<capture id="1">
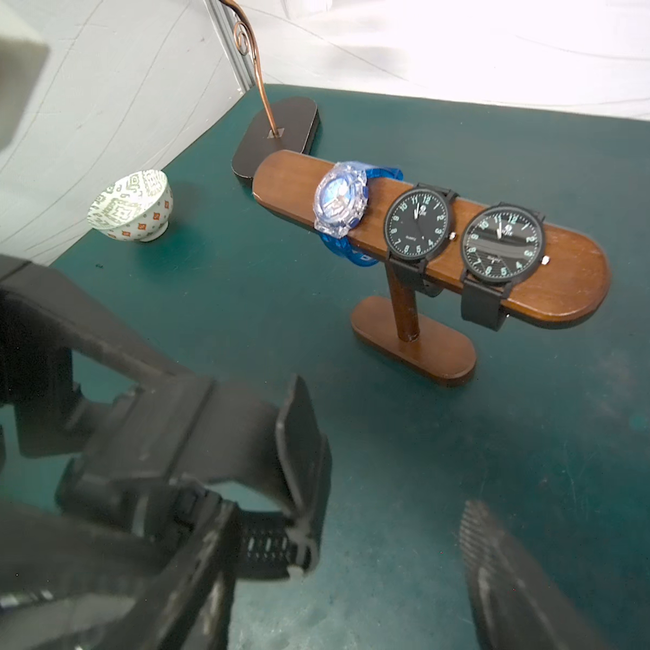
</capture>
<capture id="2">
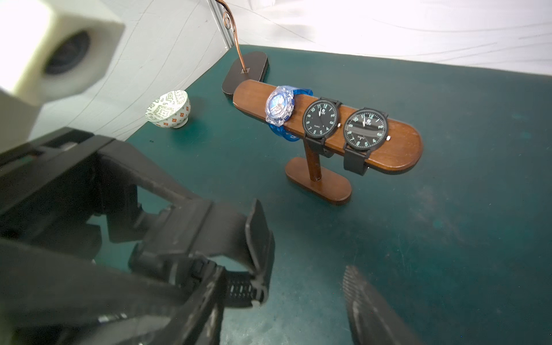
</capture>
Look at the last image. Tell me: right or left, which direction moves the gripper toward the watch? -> right
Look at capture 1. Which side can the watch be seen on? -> right
